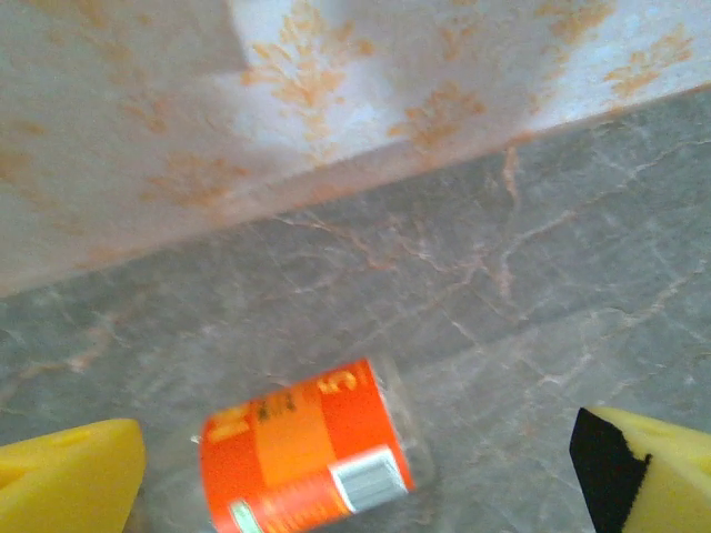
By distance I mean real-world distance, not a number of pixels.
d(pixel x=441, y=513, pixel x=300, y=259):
0.154 meters.
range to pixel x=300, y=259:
0.262 meters.
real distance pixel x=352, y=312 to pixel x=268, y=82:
0.127 meters.
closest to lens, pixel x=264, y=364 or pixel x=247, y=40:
Pixel x=247, y=40.
